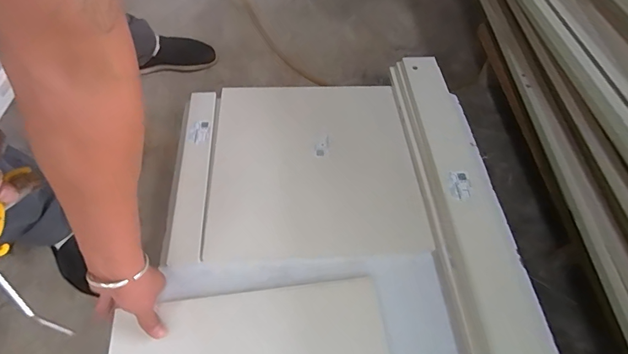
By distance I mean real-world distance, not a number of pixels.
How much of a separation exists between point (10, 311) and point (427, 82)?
885 mm

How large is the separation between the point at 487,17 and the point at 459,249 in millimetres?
667

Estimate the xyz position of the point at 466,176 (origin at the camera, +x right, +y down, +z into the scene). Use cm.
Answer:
(25.5, 0.0, 59.7)

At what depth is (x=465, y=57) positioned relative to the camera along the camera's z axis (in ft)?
3.306

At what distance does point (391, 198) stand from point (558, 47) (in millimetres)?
388

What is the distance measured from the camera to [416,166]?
65.3cm

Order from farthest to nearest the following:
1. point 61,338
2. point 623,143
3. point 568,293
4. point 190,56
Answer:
point 190,56, point 568,293, point 61,338, point 623,143

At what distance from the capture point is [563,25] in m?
0.593

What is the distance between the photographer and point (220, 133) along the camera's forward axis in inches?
27.69

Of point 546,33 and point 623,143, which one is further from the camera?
point 546,33

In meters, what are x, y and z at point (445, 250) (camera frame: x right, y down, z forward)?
(0.206, 0.114, 0.558)

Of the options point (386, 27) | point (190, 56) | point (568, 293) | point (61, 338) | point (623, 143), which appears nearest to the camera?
point (623, 143)

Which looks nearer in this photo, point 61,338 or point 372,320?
point 372,320

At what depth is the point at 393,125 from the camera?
0.723 meters

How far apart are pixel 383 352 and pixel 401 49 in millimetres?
839

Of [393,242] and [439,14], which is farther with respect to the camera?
[439,14]

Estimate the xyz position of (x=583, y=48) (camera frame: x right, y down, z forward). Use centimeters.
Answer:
(42.1, -20.0, 55.8)

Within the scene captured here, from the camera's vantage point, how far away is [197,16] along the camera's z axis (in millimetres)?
1092

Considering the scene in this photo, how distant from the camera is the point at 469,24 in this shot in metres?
0.993

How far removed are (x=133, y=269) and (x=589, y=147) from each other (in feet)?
2.290

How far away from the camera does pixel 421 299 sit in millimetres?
551

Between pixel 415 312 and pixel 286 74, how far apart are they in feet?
2.225

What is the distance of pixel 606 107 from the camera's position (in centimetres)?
52.4
